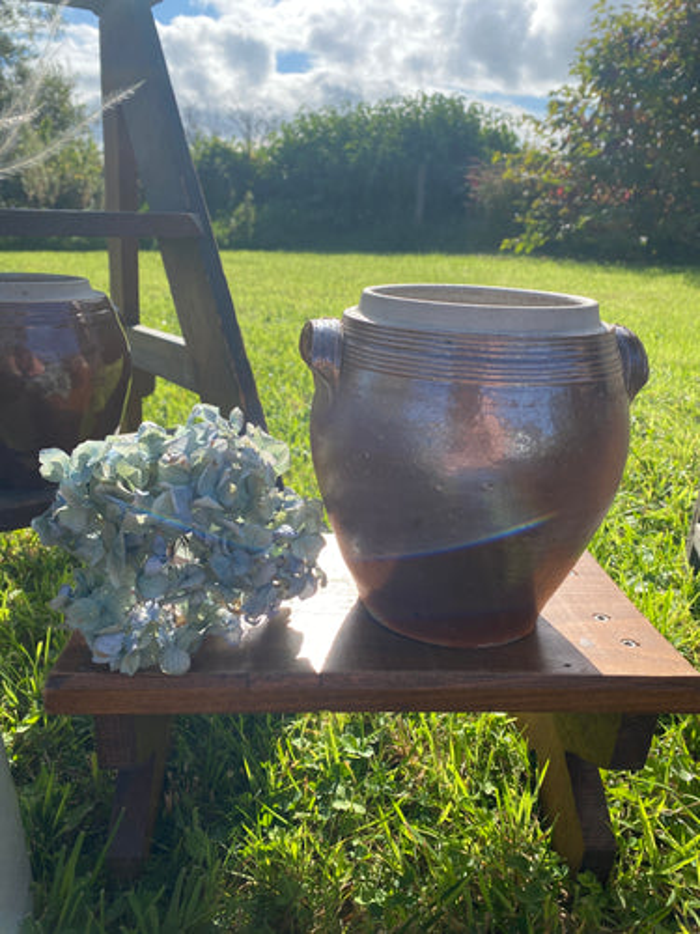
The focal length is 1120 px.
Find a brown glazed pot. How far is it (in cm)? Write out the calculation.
Pixel: (469, 451)
Edge pixels: (435, 641), (495, 290)
Size in the image = √((495 - 435)² + (641 - 290)²) = 356 px
True size ≈ 24.9 cm
Distance = focal length × true size / size in the image = 1120 × 24.9 / 356 = 78.3 cm
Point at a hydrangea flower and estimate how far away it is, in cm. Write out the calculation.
Pixel: (178, 538)
Edge pixels: (58, 594), (316, 501)
Size in the image = √((316 - 58)² + (594 - 501)²) = 274 px
True size ≈ 19.5 cm
Distance = focal length × true size / size in the image = 1120 × 19.5 / 274 = 79.7 cm
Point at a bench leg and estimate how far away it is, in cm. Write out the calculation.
Pixel: (583, 778)
Edge pixels: (579, 871), (588, 714)
Size in the image = √((588 - 579)² + (871 - 714)²) = 157 px
True size ≈ 12.2 cm
Distance = focal length × true size / size in the image = 1120 × 12.2 / 157 = 87.0 cm
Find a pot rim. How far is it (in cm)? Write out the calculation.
Pixel: (476, 309)
Edge pixels: (348, 309), (598, 316)
Size in the image = √((598 - 348)² + (316 - 309)²) = 250 px
True size ≈ 17.5 cm
Distance = focal length × true size / size in the image = 1120 × 17.5 / 250 = 78.4 cm
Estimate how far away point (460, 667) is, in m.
0.819
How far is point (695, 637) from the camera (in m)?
1.122
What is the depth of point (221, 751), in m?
0.970
